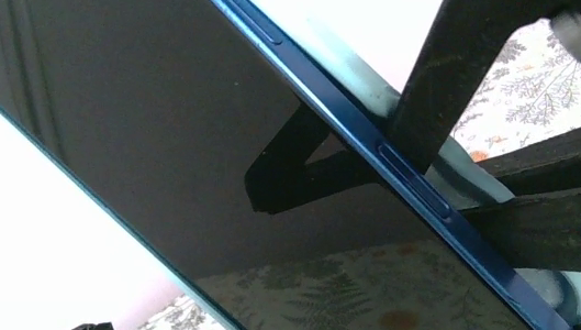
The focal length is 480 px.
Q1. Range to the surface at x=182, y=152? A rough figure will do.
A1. Its depth is about 10 cm.

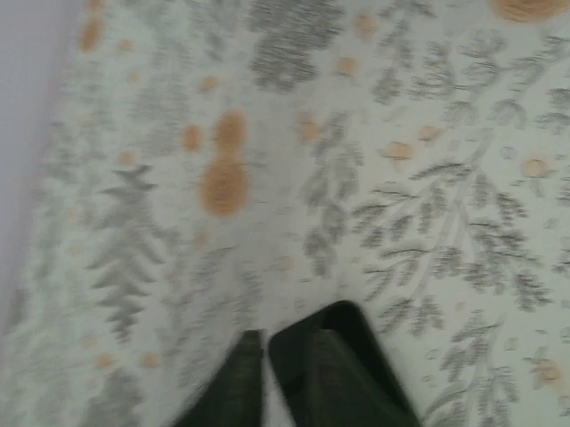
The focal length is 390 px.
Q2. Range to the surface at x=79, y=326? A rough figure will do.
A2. Its depth is about 36 cm.

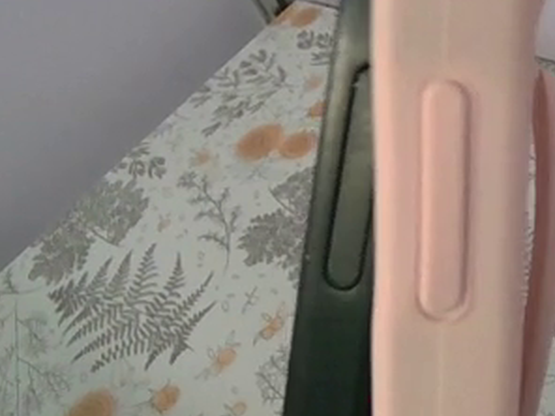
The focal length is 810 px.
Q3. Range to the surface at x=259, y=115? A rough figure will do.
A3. Its depth is about 68 cm.

